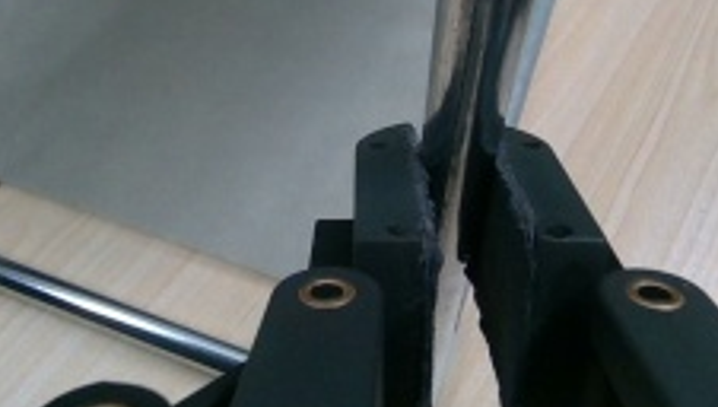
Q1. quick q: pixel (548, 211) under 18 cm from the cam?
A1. Yes.

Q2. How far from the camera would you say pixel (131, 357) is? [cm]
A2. 21.5 cm, roughly.

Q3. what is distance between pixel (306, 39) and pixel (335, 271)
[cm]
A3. Just about 21.9 cm.

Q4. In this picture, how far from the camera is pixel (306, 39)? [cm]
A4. About 28.2 cm from the camera.

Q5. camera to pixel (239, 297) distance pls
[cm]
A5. Maybe 22.4 cm.

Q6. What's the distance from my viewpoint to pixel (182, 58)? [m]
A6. Somewhere near 0.277 m.

